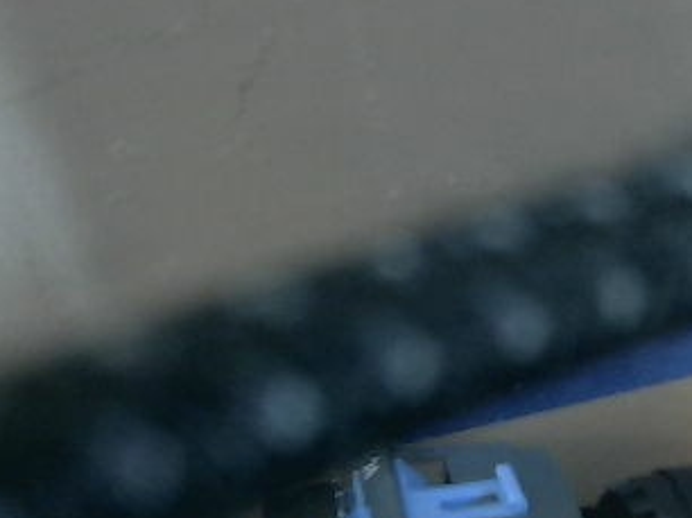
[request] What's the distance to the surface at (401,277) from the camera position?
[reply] approx. 14.6 cm
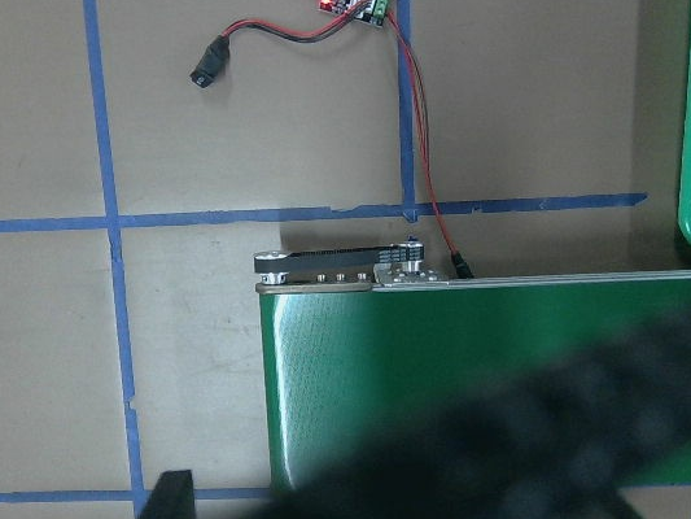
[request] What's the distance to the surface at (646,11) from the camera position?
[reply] approx. 46.0 cm
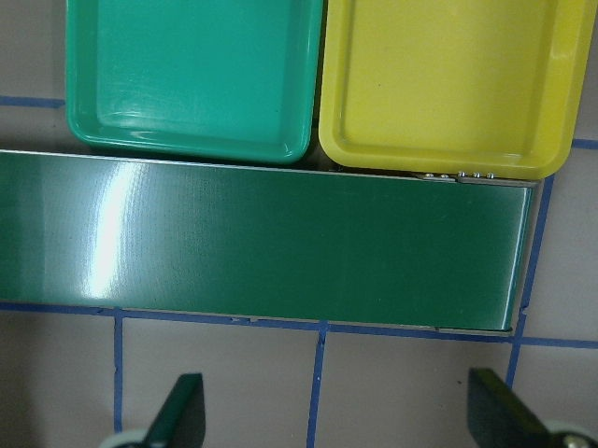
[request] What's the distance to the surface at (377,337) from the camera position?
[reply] approx. 52.5 cm
